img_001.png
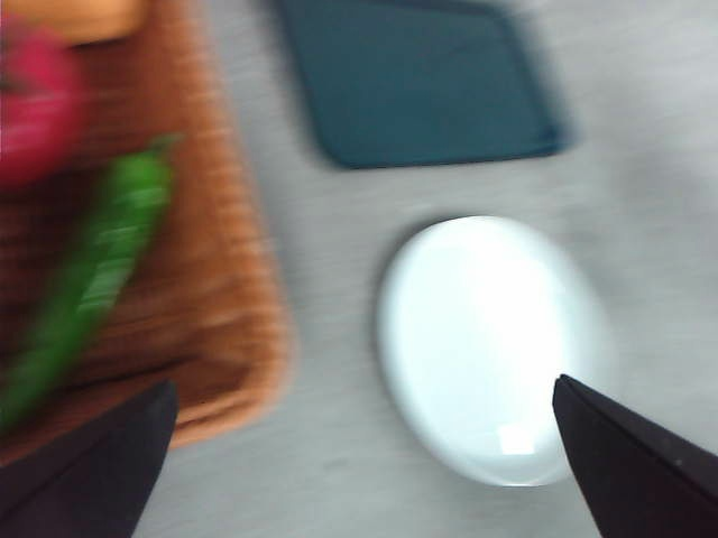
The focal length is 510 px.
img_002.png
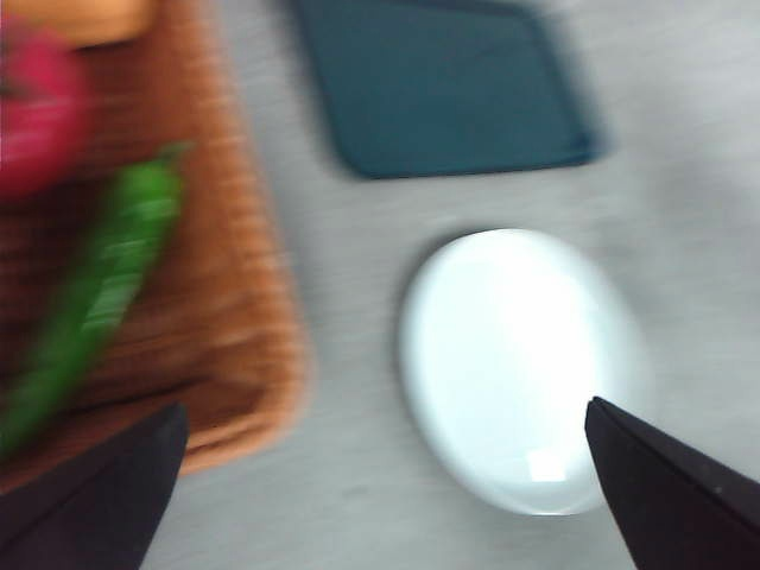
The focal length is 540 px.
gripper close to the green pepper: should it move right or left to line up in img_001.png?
Left

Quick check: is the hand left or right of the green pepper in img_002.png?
Right

